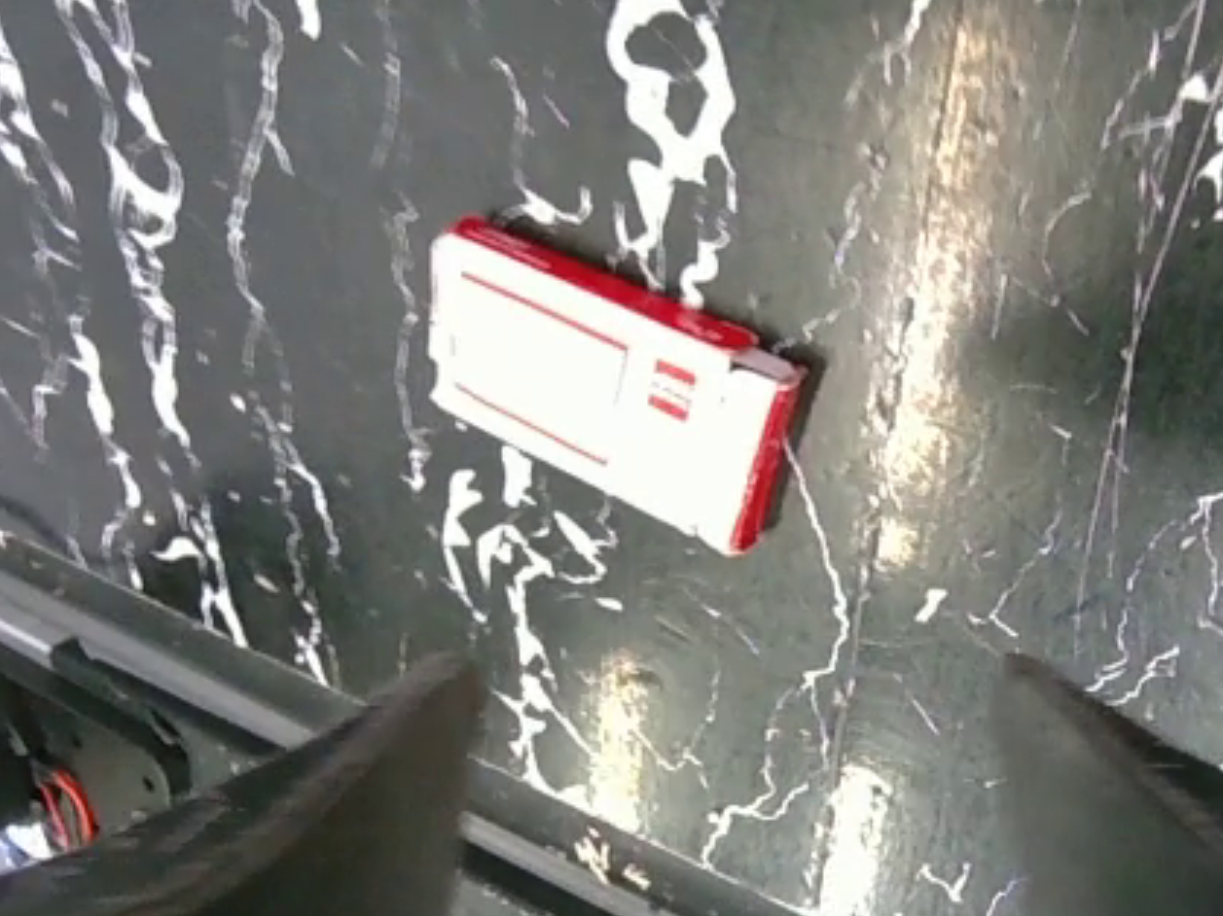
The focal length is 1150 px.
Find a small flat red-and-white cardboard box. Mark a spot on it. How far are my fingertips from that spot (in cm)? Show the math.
Where the fingertips would meet: at (739, 692), depth ≈ 14.9 cm
Small flat red-and-white cardboard box: at (611, 389), depth ≈ 22.3 cm
Forward = object depth − fingertip depth = 22.3 − 14.9 = 7.4 cm
Right of the fingertips ≈ -2.6 cm
Down from the fingertips ≈ -4.9 cm
Distance = √(forward² + right² + down²) = √(7.4² + (-2.6)² + (-4.9)²) = 9.2 cm
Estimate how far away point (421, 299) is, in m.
0.252
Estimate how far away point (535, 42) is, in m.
0.213
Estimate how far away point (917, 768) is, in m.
0.233
